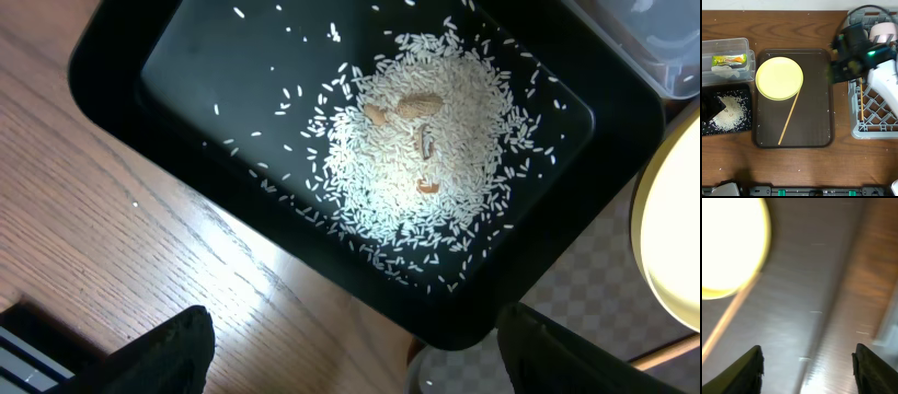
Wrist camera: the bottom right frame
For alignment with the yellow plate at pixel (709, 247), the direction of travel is left.
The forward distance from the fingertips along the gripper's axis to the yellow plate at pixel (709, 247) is 8 in.
